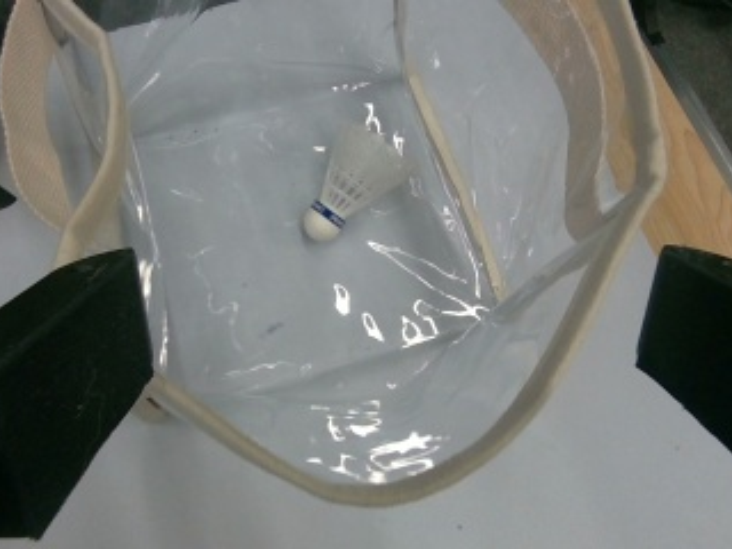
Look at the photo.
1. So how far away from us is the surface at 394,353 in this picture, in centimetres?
33.0 cm
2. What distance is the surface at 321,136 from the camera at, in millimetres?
370 mm
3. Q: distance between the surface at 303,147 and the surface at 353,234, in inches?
3.0 in
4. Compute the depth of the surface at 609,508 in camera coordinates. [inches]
12.3 in
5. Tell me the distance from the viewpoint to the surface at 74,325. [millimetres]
66 mm
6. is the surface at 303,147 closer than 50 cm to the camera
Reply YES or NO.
YES
